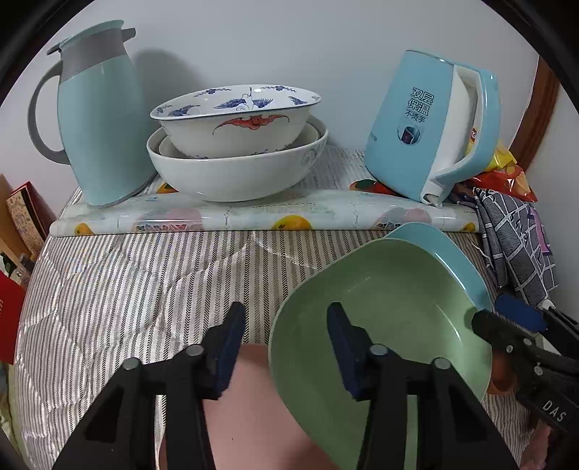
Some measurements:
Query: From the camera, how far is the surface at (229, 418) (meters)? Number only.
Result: 0.114
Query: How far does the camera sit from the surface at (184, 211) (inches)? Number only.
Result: 7.7
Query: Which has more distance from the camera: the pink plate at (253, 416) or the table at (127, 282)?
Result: table
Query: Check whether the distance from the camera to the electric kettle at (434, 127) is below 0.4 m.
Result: yep
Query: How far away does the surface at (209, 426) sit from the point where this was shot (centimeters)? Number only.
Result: 10.9
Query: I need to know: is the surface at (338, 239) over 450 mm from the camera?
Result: nope
